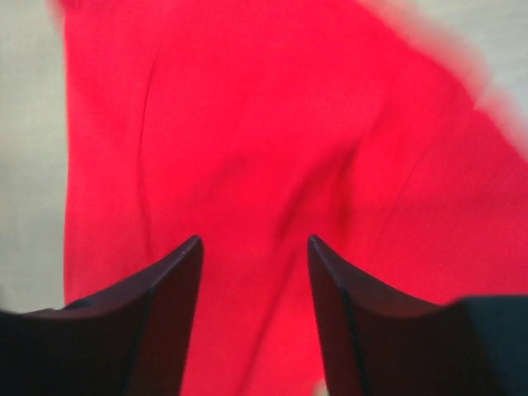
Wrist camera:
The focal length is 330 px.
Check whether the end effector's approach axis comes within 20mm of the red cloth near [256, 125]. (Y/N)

N.

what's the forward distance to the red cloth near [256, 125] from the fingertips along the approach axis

Looks like 127mm.

